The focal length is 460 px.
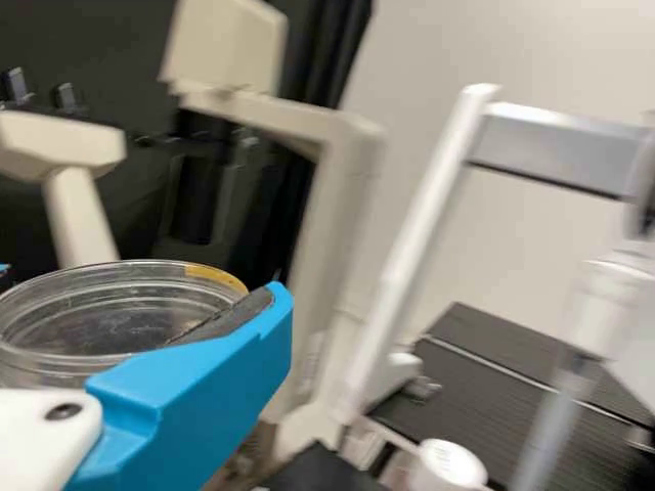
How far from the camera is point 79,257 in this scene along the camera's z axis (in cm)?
43.7

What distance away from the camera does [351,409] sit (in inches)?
13.59

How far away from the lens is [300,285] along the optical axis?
1.006ft

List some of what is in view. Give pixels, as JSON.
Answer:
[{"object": "petri dish", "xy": [124, 317]}]
